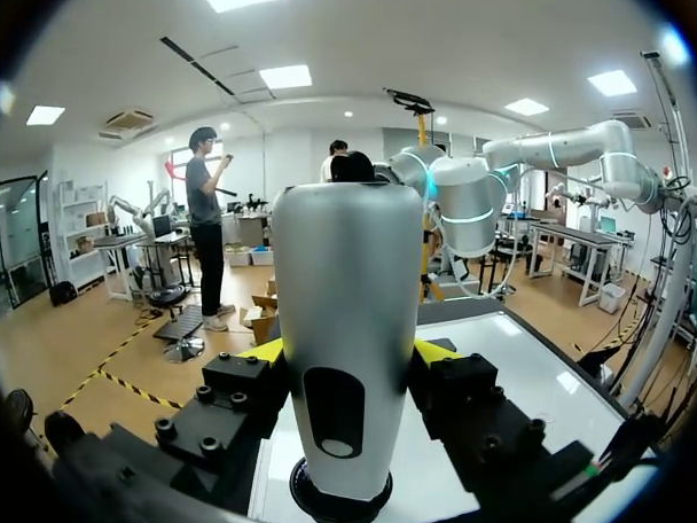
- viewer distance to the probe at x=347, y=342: 3.0 inches
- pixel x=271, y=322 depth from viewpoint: 57.6 inches
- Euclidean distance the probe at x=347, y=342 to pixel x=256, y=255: 150.6 inches
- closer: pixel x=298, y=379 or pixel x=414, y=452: pixel x=298, y=379
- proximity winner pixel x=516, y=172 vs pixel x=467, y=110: pixel x=516, y=172
